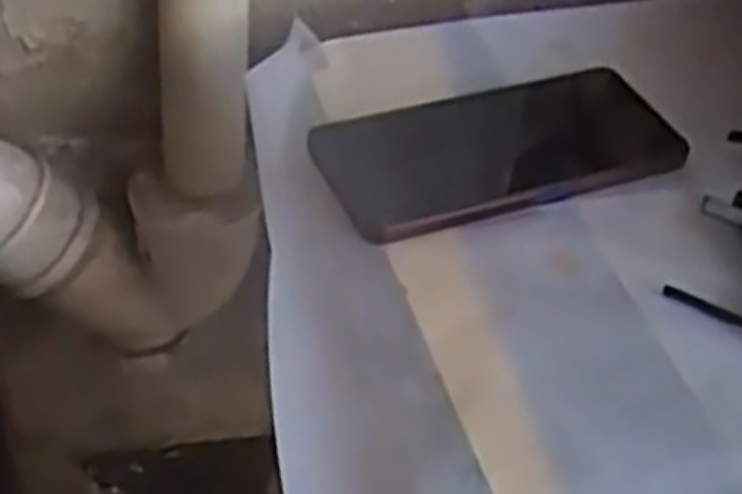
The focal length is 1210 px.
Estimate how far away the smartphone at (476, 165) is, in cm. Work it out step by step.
Edge pixels: (330, 190), (668, 122)
Actual span parallel to the image plane ≈ 15.9 cm
Span in pixels = √((668 − 330)² + (190 − 122)²) = 345 px
Depth = focal length × actual span ÷ span in pixels = 1210 × 15.9 ÷ 345 = 55.8 cm
